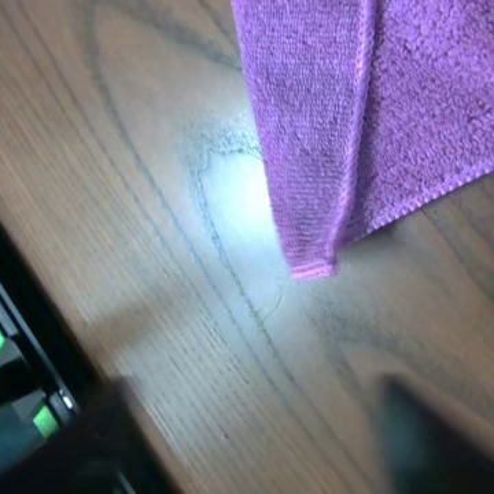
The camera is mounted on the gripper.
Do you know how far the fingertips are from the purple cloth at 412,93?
10.8 centimetres
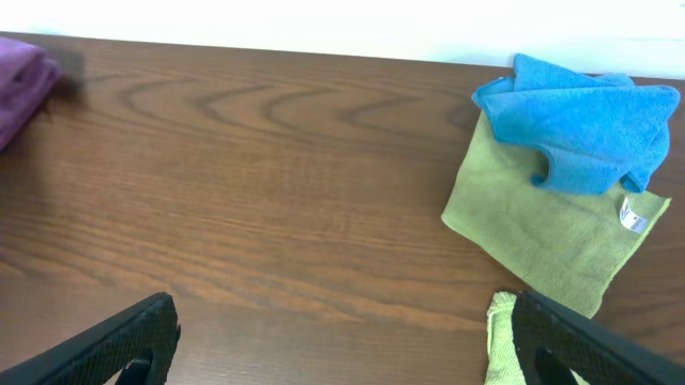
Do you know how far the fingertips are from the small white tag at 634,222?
42.2 centimetres
